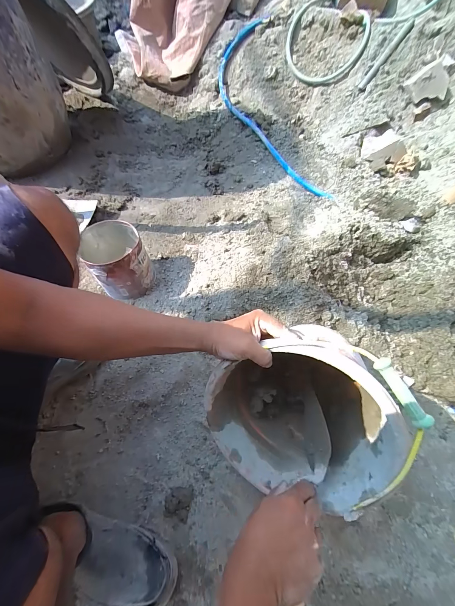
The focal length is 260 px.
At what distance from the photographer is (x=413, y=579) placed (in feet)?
1.436

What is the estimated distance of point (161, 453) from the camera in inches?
21.02

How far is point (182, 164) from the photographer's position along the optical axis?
41.62 inches

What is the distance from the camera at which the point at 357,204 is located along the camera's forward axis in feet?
2.484

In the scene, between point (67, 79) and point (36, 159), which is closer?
point (36, 159)

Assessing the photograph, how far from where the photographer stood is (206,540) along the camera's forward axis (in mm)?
459

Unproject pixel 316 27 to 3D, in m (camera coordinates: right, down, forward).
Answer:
(0.348, -1.085, 1.010)

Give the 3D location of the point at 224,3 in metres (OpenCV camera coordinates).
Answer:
(-0.014, -1.290, 1.107)

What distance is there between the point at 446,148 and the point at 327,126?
1.446ft

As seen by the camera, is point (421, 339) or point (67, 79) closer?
point (421, 339)

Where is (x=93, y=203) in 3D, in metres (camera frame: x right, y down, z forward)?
(-0.460, -0.341, 0.880)

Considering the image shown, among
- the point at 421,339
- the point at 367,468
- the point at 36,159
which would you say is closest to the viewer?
the point at 367,468

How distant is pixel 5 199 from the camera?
1.012 ft

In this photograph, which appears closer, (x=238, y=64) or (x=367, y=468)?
(x=367, y=468)

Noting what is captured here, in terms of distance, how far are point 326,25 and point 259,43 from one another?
0.858 ft

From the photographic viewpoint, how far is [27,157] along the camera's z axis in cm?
98.0

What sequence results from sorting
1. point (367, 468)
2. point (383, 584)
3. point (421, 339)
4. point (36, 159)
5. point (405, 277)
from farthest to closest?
point (36, 159) → point (405, 277) → point (421, 339) → point (383, 584) → point (367, 468)

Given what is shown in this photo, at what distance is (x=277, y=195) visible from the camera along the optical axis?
0.912 m

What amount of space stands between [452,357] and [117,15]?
2.576 metres

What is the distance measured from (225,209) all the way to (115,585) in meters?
0.924

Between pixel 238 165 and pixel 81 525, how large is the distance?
3.736ft

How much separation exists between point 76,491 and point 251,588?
1.323 feet

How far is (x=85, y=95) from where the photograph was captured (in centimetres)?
120.2
